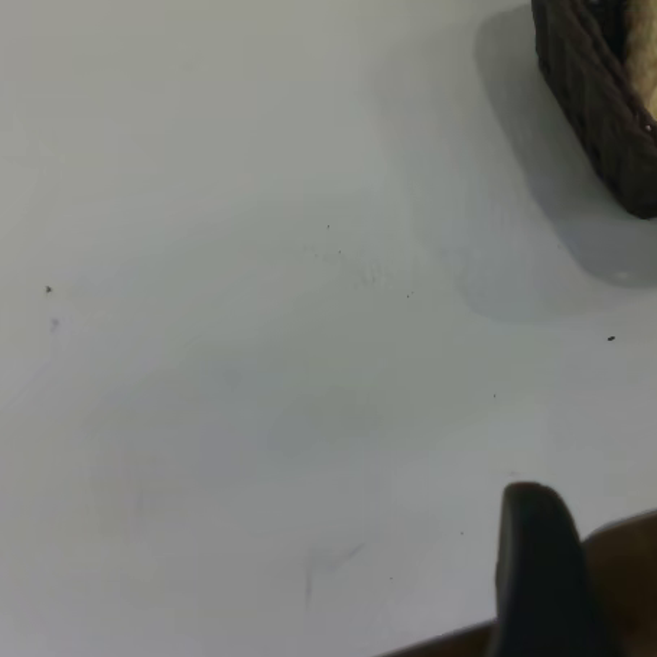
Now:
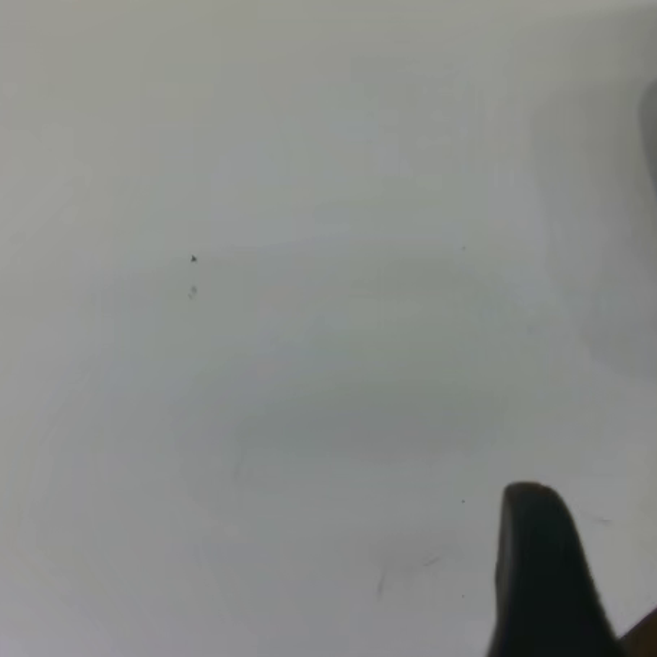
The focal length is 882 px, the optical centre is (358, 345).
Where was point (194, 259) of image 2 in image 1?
[48, 290]
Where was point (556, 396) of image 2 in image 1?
[445, 358]
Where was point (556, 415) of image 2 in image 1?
[449, 377]
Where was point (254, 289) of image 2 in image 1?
[119, 308]
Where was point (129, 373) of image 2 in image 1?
[1, 423]
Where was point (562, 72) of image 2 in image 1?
[392, 26]
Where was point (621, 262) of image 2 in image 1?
[484, 211]
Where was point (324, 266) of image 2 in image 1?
[188, 270]
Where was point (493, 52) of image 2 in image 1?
[318, 16]
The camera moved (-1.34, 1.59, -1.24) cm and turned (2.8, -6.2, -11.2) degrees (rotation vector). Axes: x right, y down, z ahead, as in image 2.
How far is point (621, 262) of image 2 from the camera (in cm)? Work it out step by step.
Same point in image 1: (484, 211)
Lens distortion: small
Without the rotation = (484, 211) rotated by (-2.8, 6.2, 11.2) degrees = (602, 289)
Disparity in y = 289 - 262 = 27 px
Pixels from centre = 289 - 345 = -56 px
Depth = (focal length * move down - pixels from centre * move ahead) / disparity = (882 * 1.59 - (-56) * (-1.24)) / 27 = (1402.38 - 69.44) / 27 = 1332.94 / 27 = 49.4 cm
